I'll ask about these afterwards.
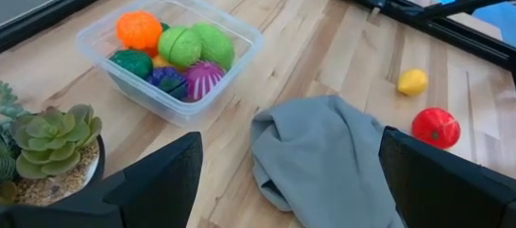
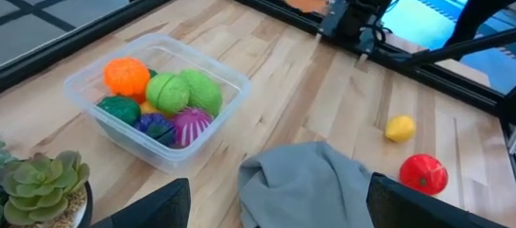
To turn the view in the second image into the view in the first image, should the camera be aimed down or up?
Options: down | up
down
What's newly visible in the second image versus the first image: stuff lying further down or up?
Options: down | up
up
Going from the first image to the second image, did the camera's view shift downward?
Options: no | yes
no
